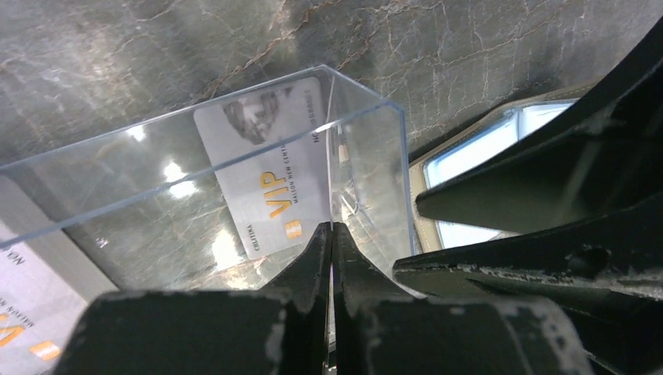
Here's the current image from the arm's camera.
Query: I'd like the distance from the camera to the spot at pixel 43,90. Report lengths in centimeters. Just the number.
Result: 12.2
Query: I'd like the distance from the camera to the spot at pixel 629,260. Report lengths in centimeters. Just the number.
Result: 7.2
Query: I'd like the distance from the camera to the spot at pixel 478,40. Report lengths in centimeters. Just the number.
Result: 17.7
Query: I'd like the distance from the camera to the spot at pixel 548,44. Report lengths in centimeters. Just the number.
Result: 19.5
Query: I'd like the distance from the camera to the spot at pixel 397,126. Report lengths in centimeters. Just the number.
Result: 18.7
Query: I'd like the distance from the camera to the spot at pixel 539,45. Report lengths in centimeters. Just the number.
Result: 19.4
